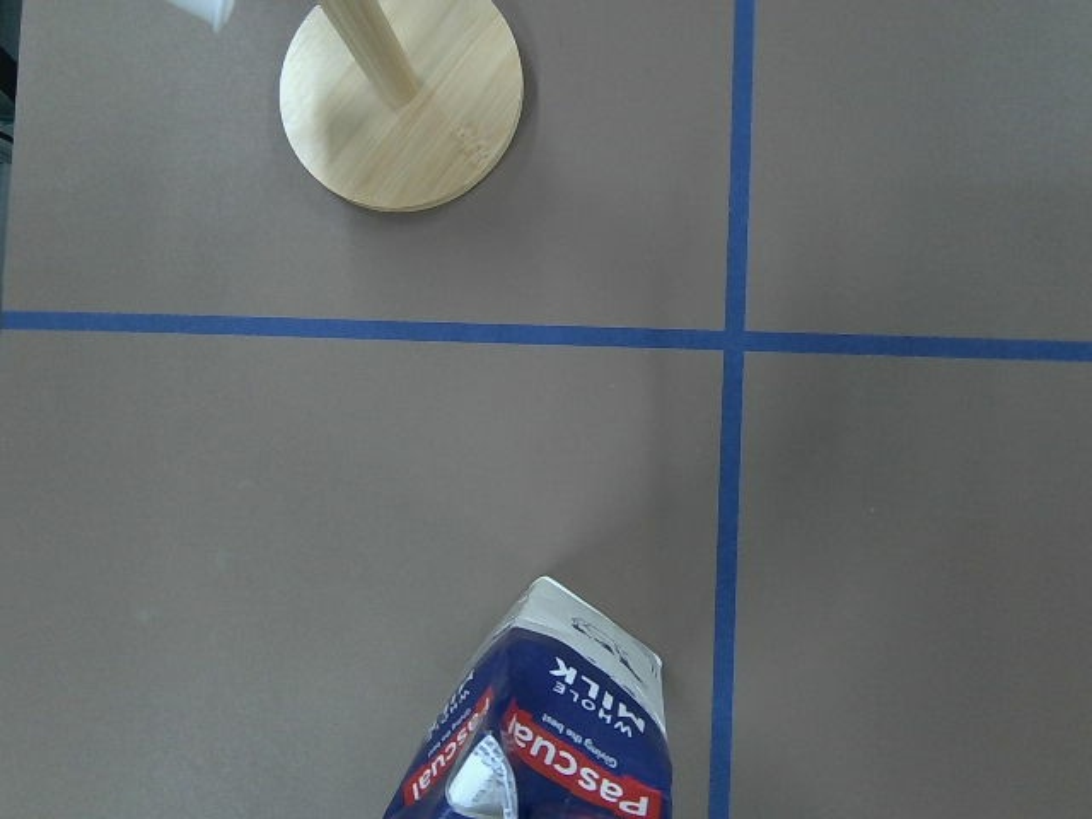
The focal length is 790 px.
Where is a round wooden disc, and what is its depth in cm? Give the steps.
Pixel: (412, 157)
Endpoints: (280, 105), (521, 105)
Apparent size = 521 - 280 = 241 px
Physical size ≈ 12.5 cm
Depth = focal length × physical size / apparent size = 790 × 12.5 / 241 = 41.0 cm
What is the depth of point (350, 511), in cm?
41.1
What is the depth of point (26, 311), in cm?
43.0
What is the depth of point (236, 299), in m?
0.421
